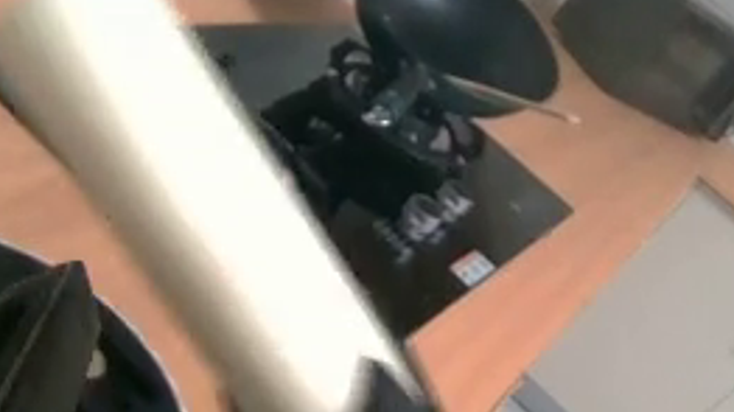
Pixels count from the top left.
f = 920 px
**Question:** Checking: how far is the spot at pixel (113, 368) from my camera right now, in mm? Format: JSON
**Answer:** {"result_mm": 277}

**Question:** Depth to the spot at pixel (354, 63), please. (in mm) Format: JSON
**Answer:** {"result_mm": 956}

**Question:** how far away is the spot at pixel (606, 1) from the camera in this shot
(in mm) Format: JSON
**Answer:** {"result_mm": 1796}

